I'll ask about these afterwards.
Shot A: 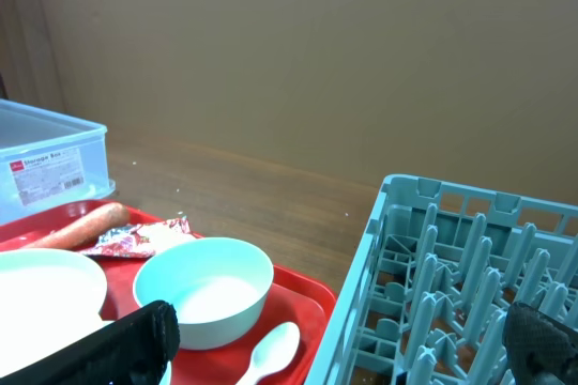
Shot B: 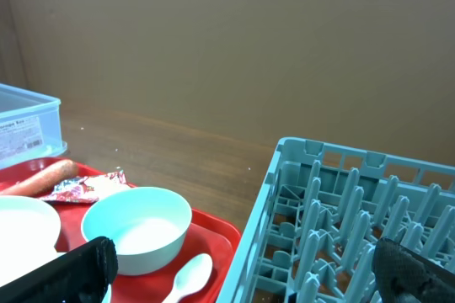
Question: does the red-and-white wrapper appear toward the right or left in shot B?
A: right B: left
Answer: B

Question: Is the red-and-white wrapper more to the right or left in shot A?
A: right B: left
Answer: B

